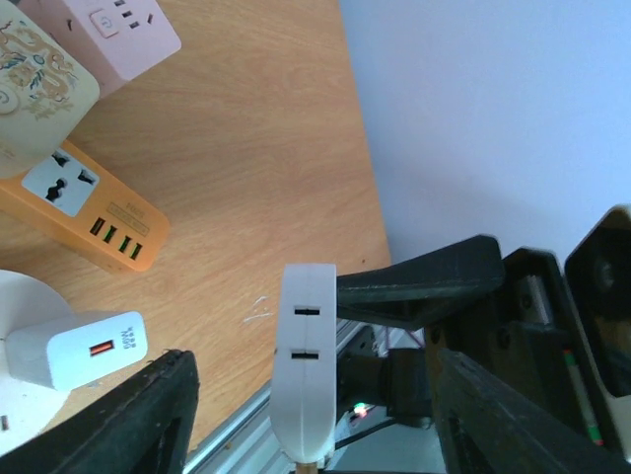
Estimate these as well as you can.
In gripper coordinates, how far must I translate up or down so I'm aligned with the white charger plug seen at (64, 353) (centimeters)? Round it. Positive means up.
-6

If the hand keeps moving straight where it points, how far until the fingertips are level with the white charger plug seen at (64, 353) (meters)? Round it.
0.07

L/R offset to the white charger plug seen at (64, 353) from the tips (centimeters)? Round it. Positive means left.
12

